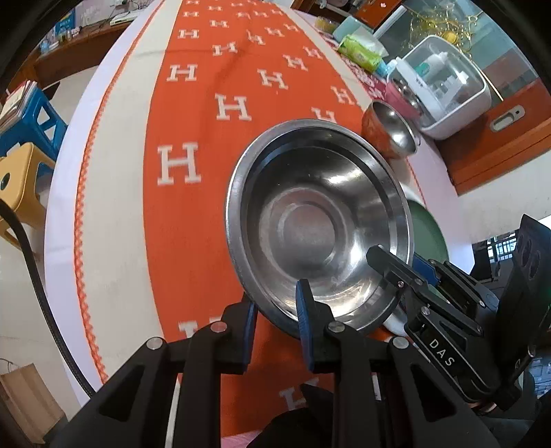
* **depth reading for the point at (313, 195):** 17 cm
* **the point at (304, 284) z-depth:** 11 cm
* **viewer distance to the point at (421, 270):** 14 cm
* **estimated depth of the point at (453, 283):** 13 cm
* **the point at (173, 234) range from camera:** 17 cm
* **more remote of the point at (346, 222) and the point at (295, 146):** the point at (346, 222)
